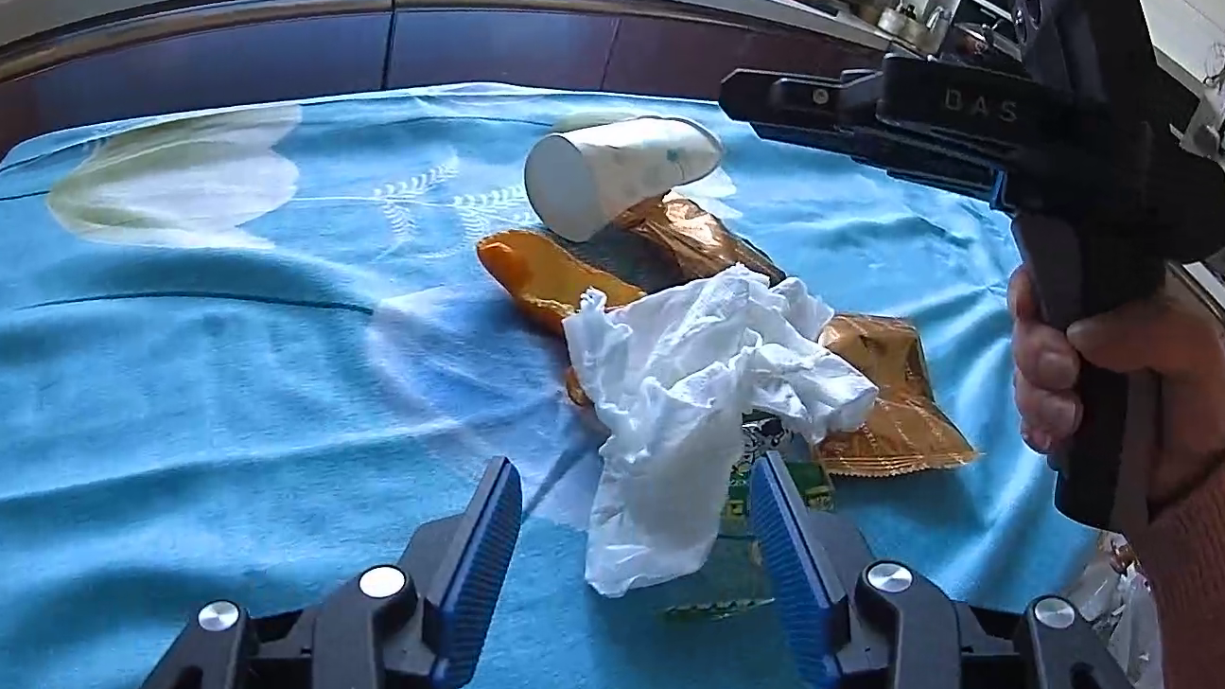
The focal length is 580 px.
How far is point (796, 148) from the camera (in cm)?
47.1
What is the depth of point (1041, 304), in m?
0.16
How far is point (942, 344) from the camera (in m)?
0.32
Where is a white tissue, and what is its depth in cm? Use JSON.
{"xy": [705, 390], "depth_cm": 16.2}
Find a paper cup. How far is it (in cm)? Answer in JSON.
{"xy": [620, 163], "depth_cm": 25.7}
